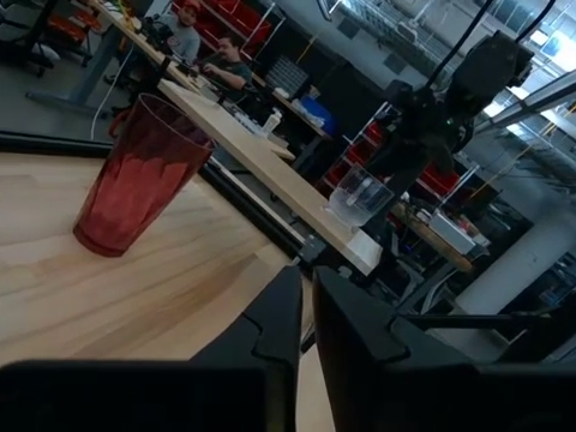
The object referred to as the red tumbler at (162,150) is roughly 174 millimeters long.
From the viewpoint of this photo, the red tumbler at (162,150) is 363 millimeters away.
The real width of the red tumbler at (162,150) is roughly 73 millimeters.
